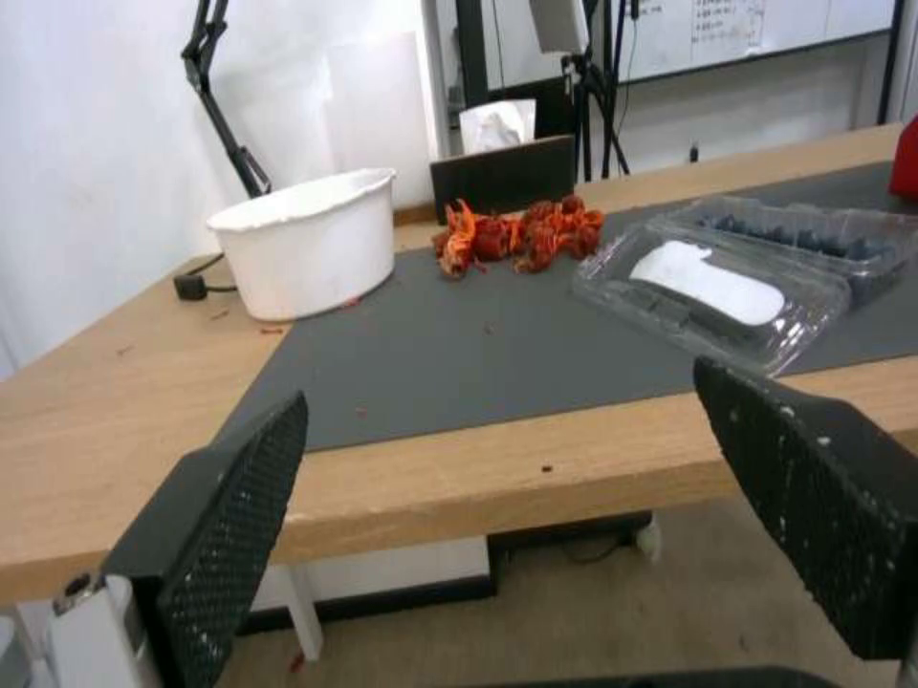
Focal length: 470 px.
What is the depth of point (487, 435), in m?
0.298
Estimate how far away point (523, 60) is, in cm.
259.3
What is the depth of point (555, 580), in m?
1.191
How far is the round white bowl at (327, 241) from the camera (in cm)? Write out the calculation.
Real size ≈ 18.4 cm
Opposite edges: (231, 273), (392, 221)
Size in the image = √((392 - 231)² + (273 - 221)²) = 169 px
Distance from the camera = focal length × real size / size in the image = 470 × 18.4 / 169 = 51.2 cm
